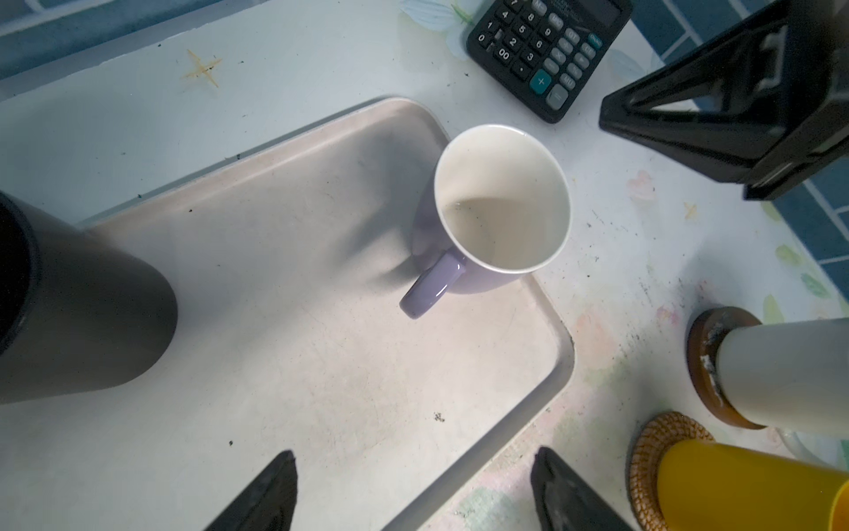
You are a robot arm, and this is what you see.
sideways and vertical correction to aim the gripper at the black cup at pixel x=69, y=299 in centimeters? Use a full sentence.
Getting the TCP in line with the black cup at pixel x=69, y=299 takes 13.4 centimeters to the left and 3.2 centimeters up.
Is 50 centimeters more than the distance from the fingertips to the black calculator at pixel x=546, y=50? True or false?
True.
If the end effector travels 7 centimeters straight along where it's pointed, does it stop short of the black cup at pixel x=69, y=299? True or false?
False.
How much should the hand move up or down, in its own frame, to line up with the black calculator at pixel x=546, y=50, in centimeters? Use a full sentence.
The TCP, moving up or down in the gripper's own frame to center on the black calculator at pixel x=546, y=50, needs to go 15.1 centimeters up.
